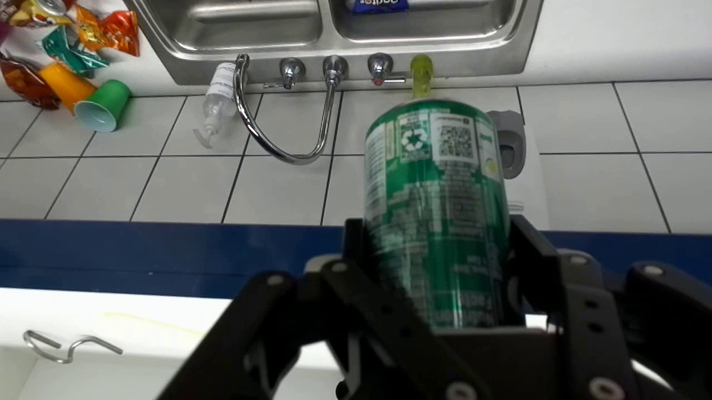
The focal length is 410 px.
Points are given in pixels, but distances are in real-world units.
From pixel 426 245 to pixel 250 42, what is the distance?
0.889m

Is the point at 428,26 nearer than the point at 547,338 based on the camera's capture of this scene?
No

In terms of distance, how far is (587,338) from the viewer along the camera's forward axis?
8.4cm

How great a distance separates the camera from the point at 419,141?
5.89 inches

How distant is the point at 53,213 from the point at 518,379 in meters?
1.047

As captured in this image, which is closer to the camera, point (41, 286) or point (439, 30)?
point (41, 286)

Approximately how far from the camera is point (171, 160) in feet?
3.006

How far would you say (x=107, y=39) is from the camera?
0.879m

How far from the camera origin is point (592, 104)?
84.4 cm

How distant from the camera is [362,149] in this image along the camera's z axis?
86.0cm

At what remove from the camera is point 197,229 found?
0.386 metres

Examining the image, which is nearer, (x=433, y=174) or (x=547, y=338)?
(x=547, y=338)

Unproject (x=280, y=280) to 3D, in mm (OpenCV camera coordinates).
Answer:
(-22, 23, 116)

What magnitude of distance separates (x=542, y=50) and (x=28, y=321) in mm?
938

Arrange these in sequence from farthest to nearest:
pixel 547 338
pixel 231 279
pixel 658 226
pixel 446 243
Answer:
1. pixel 658 226
2. pixel 231 279
3. pixel 446 243
4. pixel 547 338

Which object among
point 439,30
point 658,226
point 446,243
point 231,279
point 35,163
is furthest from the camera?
point 35,163

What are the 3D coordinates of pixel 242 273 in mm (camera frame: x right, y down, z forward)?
(-101, 64, 355)

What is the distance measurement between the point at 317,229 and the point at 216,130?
612 millimetres

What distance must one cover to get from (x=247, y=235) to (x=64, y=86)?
0.909 meters

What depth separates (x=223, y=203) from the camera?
0.830 metres

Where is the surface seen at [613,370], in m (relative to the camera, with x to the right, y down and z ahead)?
(0.046, 0.031, 0.073)

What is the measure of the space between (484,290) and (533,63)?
2.770 ft

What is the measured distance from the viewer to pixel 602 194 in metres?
0.727
